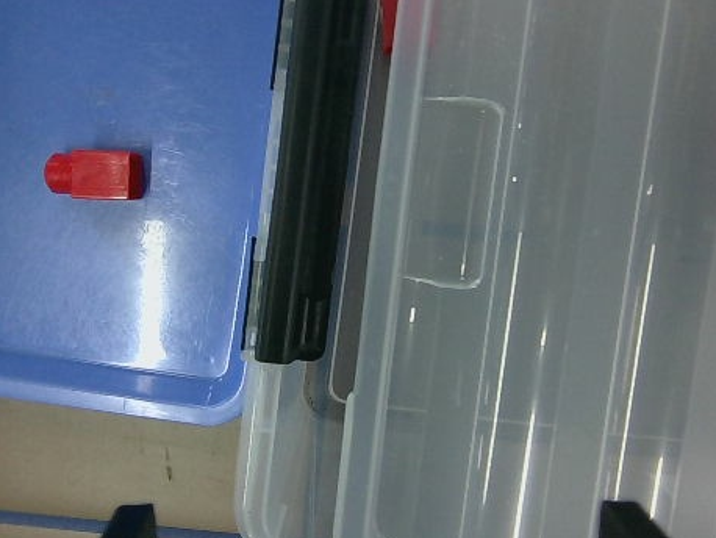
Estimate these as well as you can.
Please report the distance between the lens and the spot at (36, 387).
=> 18.6 inches
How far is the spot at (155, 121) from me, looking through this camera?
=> 18.8 inches
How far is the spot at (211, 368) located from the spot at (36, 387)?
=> 4.5 inches
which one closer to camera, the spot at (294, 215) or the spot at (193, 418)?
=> the spot at (294, 215)
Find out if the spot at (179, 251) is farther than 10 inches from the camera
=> yes
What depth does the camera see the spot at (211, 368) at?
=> 19.8 inches
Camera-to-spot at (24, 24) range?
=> 18.4 inches
